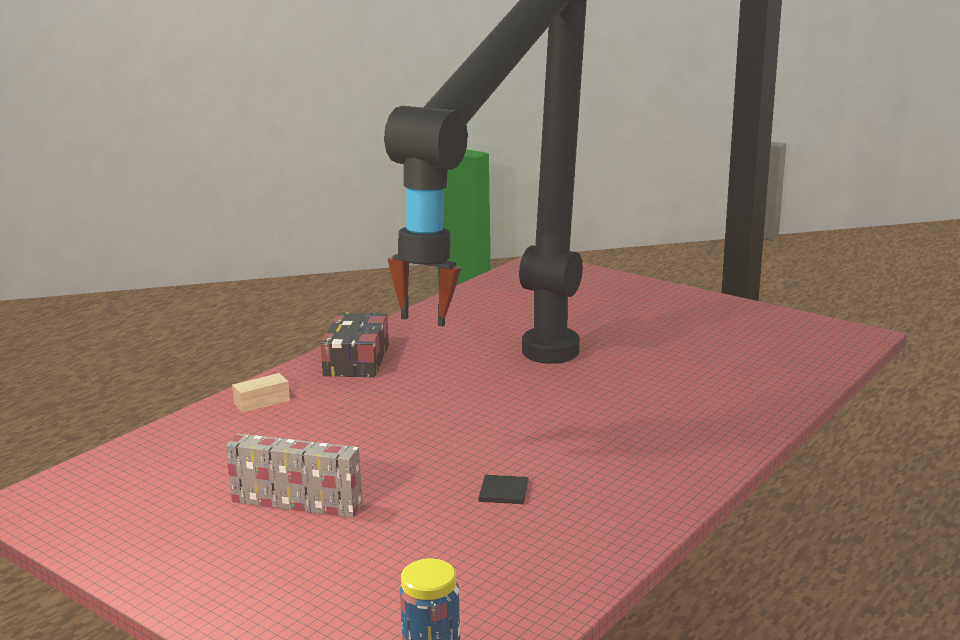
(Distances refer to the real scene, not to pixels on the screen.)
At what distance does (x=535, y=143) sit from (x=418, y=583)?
3.375 m

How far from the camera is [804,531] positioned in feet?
8.687

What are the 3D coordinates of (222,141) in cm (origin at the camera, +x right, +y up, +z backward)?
(-95.3, 66.1, -416.2)

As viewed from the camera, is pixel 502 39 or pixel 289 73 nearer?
pixel 502 39

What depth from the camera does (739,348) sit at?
2119 millimetres

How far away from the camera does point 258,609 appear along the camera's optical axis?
54.88 inches

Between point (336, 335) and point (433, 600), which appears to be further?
point (336, 335)

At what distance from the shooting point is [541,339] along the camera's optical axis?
6.822 ft

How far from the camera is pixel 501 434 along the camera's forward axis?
181.4 cm

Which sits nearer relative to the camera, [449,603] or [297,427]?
[449,603]

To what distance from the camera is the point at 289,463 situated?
5.188 ft

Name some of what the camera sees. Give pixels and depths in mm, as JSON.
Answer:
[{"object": "block", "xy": [261, 392], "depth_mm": 1912}, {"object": "box", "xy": [355, 345], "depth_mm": 2008}]

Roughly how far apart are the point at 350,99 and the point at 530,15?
8.258 feet

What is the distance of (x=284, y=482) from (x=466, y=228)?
2.572 metres

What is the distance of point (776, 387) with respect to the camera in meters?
1.958

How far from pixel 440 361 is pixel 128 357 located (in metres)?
1.926

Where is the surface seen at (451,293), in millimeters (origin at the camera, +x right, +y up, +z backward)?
(-42, 39, -1642)

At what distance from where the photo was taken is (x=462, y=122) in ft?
5.240
